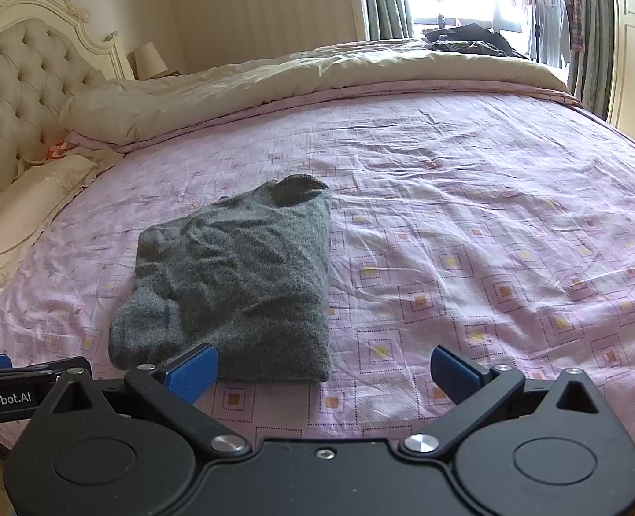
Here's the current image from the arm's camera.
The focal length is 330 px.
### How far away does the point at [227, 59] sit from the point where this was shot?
2188 millimeters from the camera.

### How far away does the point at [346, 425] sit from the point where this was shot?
209 millimeters from the camera.

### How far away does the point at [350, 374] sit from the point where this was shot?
239 millimeters from the camera.

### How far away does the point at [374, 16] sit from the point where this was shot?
1916 millimeters from the camera.

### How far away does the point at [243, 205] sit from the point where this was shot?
381 millimeters from the camera.

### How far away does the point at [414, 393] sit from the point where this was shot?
217 millimeters from the camera.

